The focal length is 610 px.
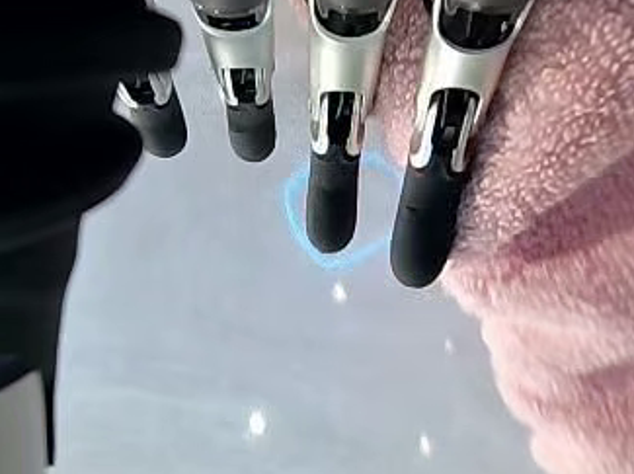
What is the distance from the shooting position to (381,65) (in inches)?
5.34

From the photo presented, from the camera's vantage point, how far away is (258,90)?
0.465 feet

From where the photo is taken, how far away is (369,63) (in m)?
0.127

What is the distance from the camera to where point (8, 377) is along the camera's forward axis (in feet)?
0.222

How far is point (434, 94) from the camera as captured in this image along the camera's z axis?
118mm

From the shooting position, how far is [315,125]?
0.138 m

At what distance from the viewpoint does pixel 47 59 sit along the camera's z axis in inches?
2.27

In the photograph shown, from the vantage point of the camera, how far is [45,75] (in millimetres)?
58

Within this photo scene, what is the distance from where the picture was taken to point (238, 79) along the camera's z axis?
0.140 m
